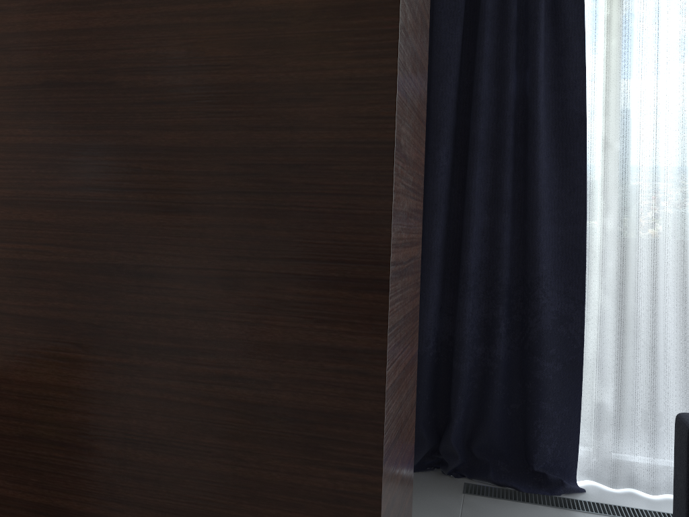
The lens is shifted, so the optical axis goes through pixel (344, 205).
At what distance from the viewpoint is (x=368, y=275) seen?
1201 mm

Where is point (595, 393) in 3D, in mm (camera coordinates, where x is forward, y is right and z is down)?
(2692, 1135, 851)

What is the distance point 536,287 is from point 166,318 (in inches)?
71.9

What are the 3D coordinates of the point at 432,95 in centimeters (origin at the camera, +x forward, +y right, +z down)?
(280, 41, -52)

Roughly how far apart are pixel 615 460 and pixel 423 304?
106cm

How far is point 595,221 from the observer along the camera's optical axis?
269 centimetres

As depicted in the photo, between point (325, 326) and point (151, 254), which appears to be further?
point (151, 254)

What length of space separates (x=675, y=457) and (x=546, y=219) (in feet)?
3.39

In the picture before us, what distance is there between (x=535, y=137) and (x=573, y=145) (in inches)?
6.8

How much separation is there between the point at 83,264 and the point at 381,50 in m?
0.83

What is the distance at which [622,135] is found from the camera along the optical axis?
103 inches

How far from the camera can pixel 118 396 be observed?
1.34 metres

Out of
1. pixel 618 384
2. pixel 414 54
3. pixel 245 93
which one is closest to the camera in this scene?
pixel 245 93

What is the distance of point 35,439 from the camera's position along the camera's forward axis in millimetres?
1389

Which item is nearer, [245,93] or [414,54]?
[245,93]

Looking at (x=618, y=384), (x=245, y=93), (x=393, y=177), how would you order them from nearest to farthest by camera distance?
1. (x=393, y=177)
2. (x=245, y=93)
3. (x=618, y=384)

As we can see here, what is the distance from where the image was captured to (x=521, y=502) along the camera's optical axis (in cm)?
246

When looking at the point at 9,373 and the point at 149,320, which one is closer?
the point at 149,320

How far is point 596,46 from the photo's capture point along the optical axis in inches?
106

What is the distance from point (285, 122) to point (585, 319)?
6.48 ft

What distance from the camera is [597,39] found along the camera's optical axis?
8.87ft

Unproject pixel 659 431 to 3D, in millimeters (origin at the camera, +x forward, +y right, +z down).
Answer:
(2566, 1358, 974)

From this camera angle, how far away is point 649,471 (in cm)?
256
